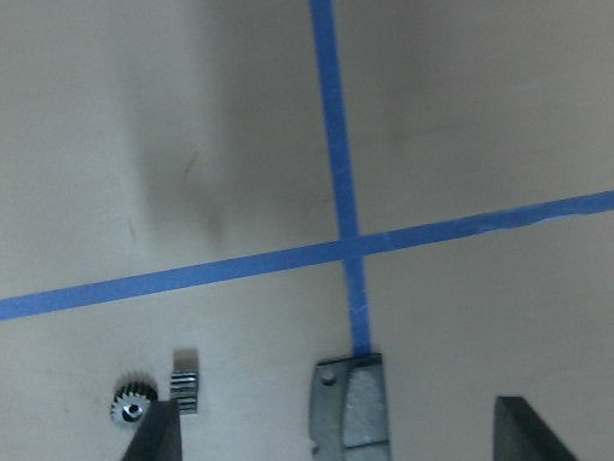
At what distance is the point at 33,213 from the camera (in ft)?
0.853

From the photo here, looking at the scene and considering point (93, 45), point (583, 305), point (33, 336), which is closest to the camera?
point (93, 45)

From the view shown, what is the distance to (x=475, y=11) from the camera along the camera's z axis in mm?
270

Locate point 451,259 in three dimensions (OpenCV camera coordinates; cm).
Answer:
(7.6, 1.5, 29.7)

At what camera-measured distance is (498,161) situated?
0.289 metres

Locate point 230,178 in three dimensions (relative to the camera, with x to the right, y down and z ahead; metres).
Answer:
(-0.037, -0.025, 0.271)

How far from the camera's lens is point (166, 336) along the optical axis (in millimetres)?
284

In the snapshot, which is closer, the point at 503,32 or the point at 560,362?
the point at 503,32

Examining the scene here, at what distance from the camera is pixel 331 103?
10.61 inches

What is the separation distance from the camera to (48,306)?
27.0cm

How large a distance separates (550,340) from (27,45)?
307 mm

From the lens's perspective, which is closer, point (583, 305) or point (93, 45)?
point (93, 45)

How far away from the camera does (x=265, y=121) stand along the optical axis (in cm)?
26.7

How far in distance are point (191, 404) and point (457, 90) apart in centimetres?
20.9

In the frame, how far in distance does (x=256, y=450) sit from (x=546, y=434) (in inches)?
8.22

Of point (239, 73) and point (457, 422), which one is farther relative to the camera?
point (457, 422)

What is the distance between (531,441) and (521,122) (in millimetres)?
198

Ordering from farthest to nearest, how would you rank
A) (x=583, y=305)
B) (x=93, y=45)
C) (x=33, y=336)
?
(x=583, y=305) > (x=33, y=336) > (x=93, y=45)

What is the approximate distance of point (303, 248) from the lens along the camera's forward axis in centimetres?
28.4

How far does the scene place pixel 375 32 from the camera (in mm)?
265

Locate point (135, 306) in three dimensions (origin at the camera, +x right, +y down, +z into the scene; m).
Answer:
(-0.085, 0.038, 0.278)

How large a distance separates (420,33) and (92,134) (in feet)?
0.535

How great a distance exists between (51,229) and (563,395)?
292 mm
